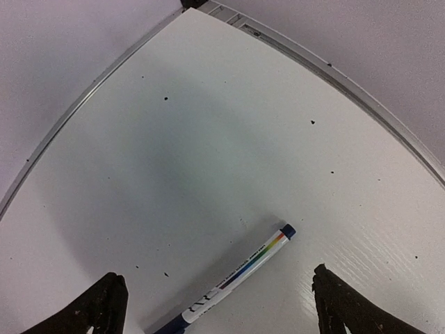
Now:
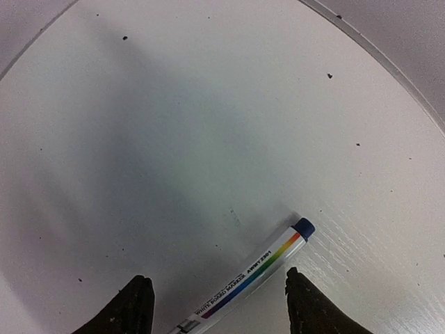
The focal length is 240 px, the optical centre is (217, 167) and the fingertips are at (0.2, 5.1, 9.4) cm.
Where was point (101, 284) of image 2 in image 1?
[153, 269]
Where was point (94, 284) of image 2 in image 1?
[148, 270]
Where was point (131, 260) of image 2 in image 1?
[175, 252]
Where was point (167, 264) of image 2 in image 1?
[198, 253]
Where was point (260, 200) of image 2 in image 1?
[259, 212]
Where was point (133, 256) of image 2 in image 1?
[176, 249]
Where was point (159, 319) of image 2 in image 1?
[191, 291]
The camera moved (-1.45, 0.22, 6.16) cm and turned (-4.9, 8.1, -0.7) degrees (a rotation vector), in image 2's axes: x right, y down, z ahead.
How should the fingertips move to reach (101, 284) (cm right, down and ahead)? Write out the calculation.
Match in image 1: (153, 269)
Lens distortion: too large to triangulate
Estimated depth ≈ 10.3 cm
Right of the camera ≈ -5.9 cm
Down from the camera ≈ 6.0 cm
From the fingertips = (right, down, depth) − fingertips = (-5.9, 6.0, 10.3) − (0.2, 5.1, 9.4) = (-6.1, 0.9, 0.9) cm
Between the fingers? no
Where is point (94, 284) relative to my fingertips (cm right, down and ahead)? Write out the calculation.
Match in image 1: (148, 270)
Lens distortion: too large to triangulate
Estimated depth ≈ 10.3 cm
Right of the camera ≈ -6.4 cm
Down from the camera ≈ 6.1 cm
From the fingertips = (right, down, depth) − fingertips = (-6.4, 6.1, 10.3) − (0.2, 5.1, 9.4) = (-6.6, 1.0, 0.9) cm
Between the fingers? no
